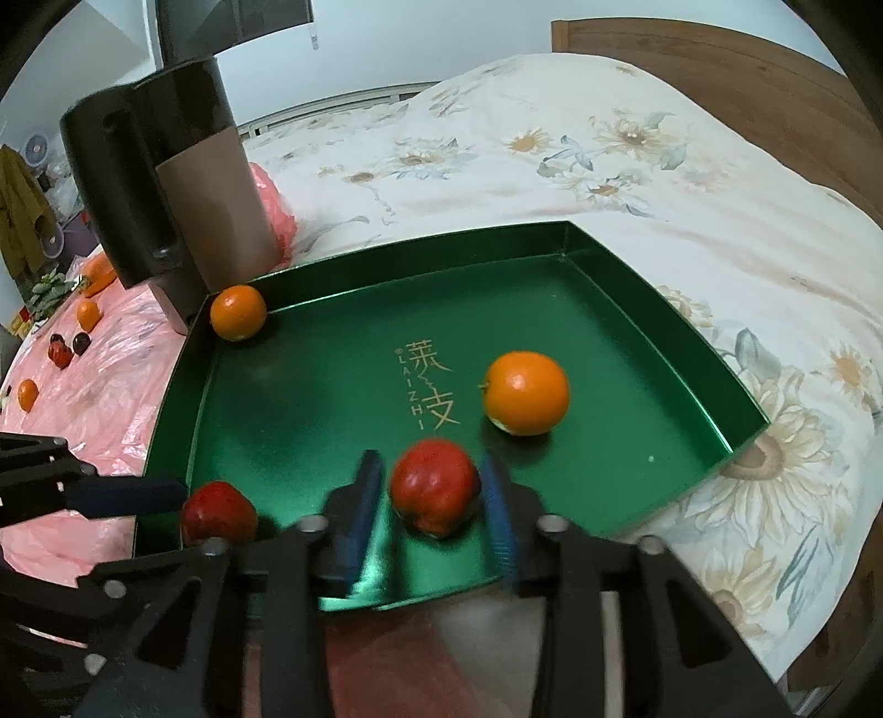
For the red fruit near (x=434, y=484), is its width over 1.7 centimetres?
Yes
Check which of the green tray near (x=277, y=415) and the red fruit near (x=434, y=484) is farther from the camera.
The farther one is the green tray.
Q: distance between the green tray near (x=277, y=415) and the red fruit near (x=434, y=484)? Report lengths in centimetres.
They're about 10.9 centimetres apart.
